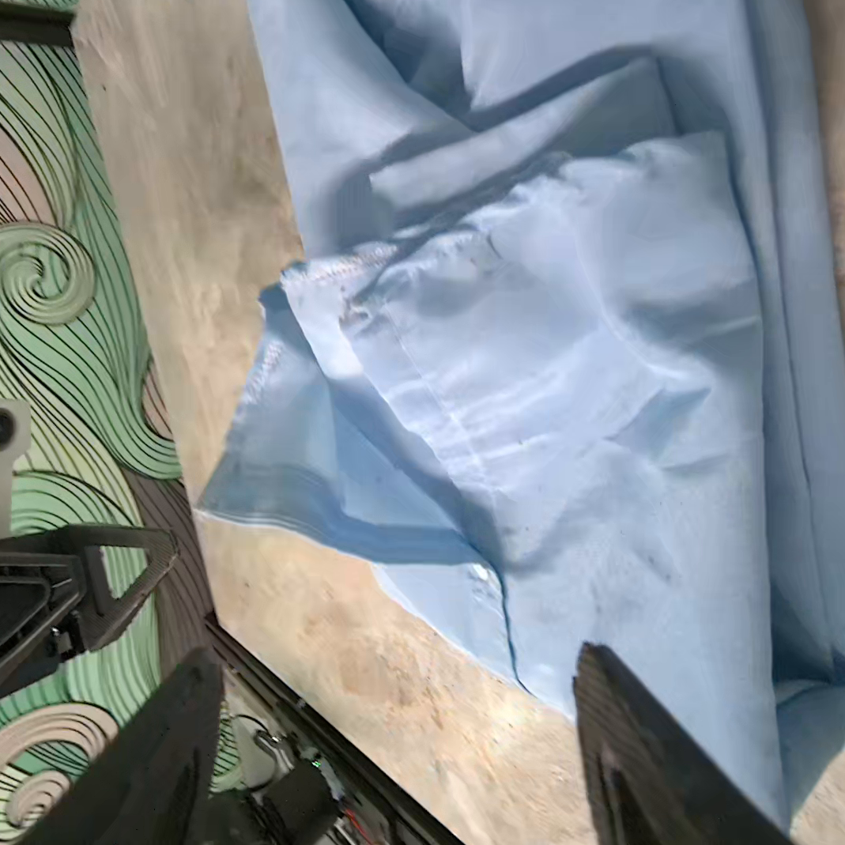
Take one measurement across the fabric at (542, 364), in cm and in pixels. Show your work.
True size ≈ 22.3 cm
Opposite edges: (255, 364), (844, 364)
Apparent size = 844 - 255 = 589 px
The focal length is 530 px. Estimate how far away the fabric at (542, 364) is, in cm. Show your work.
Depth = focal length * true size / apparent size = 530 * 22.3 / 589 = 20.1 cm
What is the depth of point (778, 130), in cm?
15.1
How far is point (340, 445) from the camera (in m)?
0.266
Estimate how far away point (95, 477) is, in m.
0.684
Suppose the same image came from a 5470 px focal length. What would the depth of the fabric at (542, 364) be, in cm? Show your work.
Depth = focal length * true size / apparent size = 5470 * 22.3 / 589 = 207.1 cm
